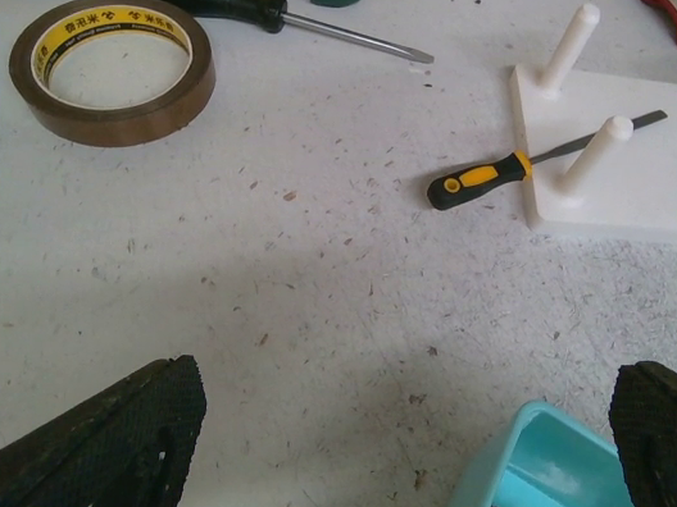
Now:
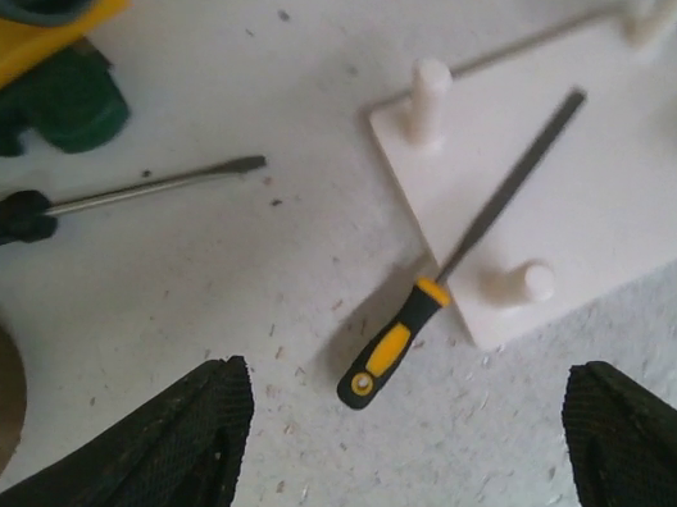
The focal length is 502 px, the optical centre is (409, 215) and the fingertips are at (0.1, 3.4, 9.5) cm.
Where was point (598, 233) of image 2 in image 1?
[648, 193]
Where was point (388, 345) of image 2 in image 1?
[480, 173]
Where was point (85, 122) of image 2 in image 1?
out of view
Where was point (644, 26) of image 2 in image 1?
out of view
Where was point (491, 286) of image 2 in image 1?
[562, 183]
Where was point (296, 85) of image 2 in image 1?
[470, 36]
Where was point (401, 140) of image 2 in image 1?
[532, 82]
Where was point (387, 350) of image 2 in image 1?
[479, 175]
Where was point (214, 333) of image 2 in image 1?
[350, 132]
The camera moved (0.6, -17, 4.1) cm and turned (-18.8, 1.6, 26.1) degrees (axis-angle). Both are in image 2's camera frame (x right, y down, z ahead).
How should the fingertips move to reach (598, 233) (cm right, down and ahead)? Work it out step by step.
Same point in image 1: (648, 193)
Lens distortion: small
With the camera's turn undone = (648, 193) rotated by (18.8, -1.6, -26.1) degrees = (580, -88)
Disparity in y = -88 - 233 = -321 px
Pixels from centre = -88 - 215 = -303 px
Depth = (focal length · move down - pixels from centre · move ahead) / disparity = (502 · (-17) - (-303) · 4.1) / (-321) = (-8534 - (-1242.3)) / (-321) = -7291.7 / (-321) = 22.7 cm
Right of the camera = (x - centre x) · depth / focal length = (598 - 409) · 22.7 / 502 = 8.5 cm
Down from the camera = (y - centre y) · depth / focal length = (233 - 215) · 22.7 / 502 = 0.8 cm
From the fingertips = (right, down, depth) - fingertips = (8.5, 0.8, 22.7) - (0.1, 3.4, 9.5) = (8.4, -2.6, 13.2) cm
Is that point where the fingertips would close? no
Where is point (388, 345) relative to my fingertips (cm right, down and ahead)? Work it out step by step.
Same point in image 1: (480, 173)
Lens distortion: small
With the camera's turn undone = (480, 173) rotated by (18.8, -1.6, -26.1) degrees = (405, -25)
Disparity in y = -25 - 345 = -370 px
Pixels from centre = -25 - 215 = -240 px
Depth = (focal length · move down - pixels from centre · move ahead) / disparity = (502 · (-17) - (-240) · 4.1) / (-370) = (-8534 - (-984)) / (-370) = -7550 / (-370) = 20.4 cm
Right of the camera = (x - centre x) · depth / focal length = (388 - 409) · 20.4 / 502 = -0.9 cm
Down from the camera = (y - centre y) · depth / focal length = (345 - 215) · 20.4 / 502 = 5.3 cm
From the fingertips = (right, down, depth) - fingertips = (-0.9, 5.3, 20.4) - (0.1, 3.4, 9.5) = (-1.0, 1.9, 10.9) cm
Is that point where the fingertips would close? no
